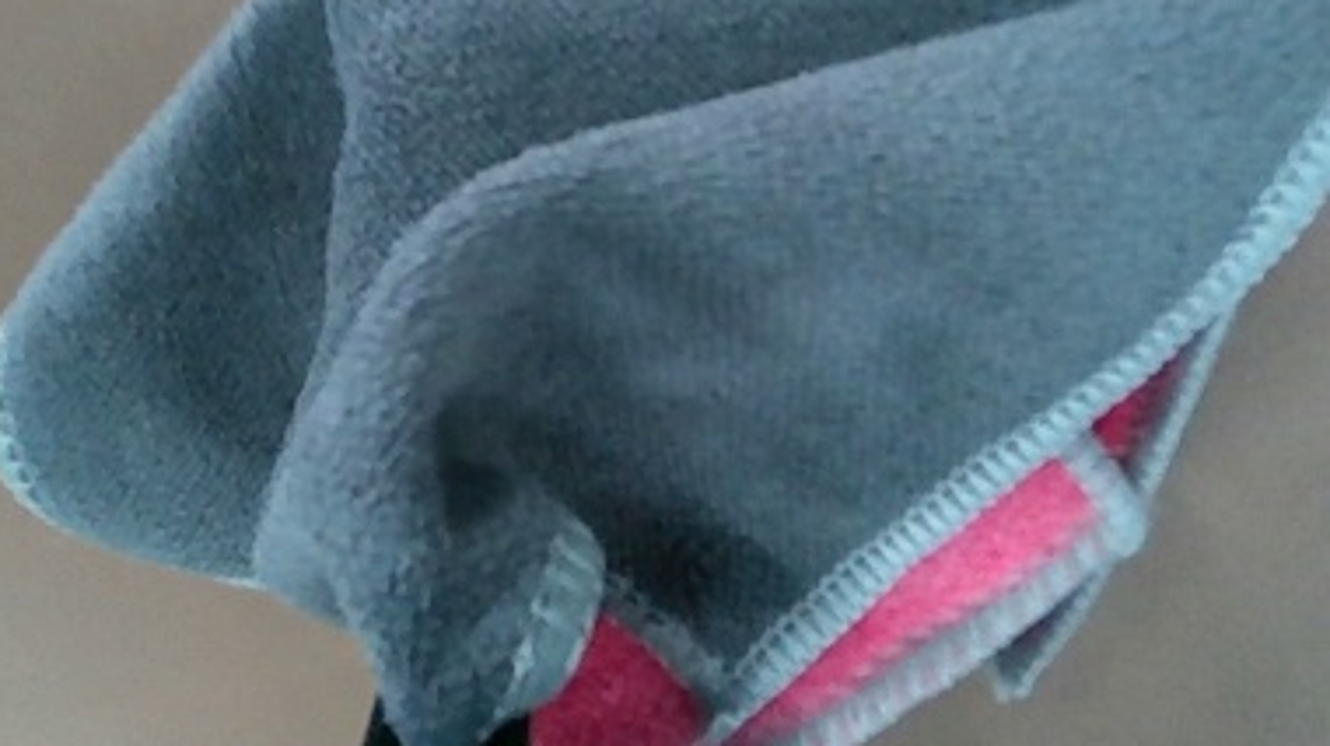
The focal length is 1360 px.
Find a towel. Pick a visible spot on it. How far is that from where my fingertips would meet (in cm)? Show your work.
Where the fingertips would meet: at (469, 712), depth ~ 16.4 cm
Towel: at (684, 320), depth ~ 16.3 cm
Forward = object depth - fingertip depth = 16.3 - 16.4 = -0.1 cm
Right of the fingertips ~ 2.6 cm
Down from the fingertips ~ -4.8 cm
Total distance = sqrt(forward**2 + right**2 + down**2) = sqrt((-0.1)**2 + 2.6**2 + (-4.8)**2) = 5.5 cm
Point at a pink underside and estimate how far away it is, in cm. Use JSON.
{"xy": [624, 719], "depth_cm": 16.4}
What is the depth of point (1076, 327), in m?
0.159
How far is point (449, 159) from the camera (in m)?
0.186
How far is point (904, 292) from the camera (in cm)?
16.2
